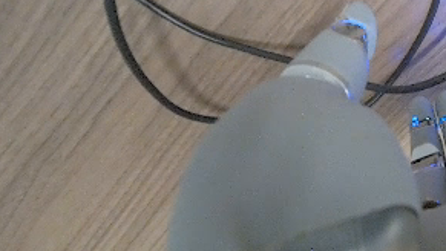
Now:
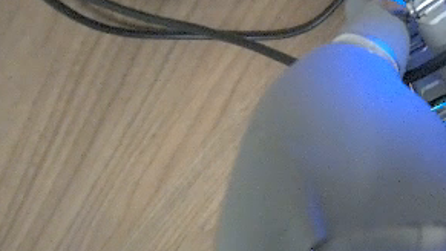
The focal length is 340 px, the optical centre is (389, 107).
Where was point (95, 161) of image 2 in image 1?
[146, 240]
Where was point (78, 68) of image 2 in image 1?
[159, 155]
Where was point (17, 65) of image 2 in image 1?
[116, 148]
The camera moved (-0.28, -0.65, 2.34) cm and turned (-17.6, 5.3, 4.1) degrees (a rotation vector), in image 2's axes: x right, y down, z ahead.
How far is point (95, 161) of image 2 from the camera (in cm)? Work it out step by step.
Match in image 1: (146, 240)
Lens distortion: small, but non-square pixels can throw off triangulation
Depth ≈ 21.7 cm
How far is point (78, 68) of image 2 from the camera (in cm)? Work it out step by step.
Match in image 1: (159, 155)
Lens distortion: small
With the camera's turn undone = (159, 155) rotated by (17.6, -5.3, -4.1) degrees = (111, 68)
Parallax in x = 111 − 78 = 33 px
Pixels from centre = 111 − 389 = -278 px
Depth = (focal length × move right − pixels from centre × move ahead) ÷ parallax = (340 × (-0.28) − (-278) × 2.34) ÷ 33 = (-95.2 − (-650.52)) ÷ 33 = 555.32 ÷ 33 = 16.8 cm
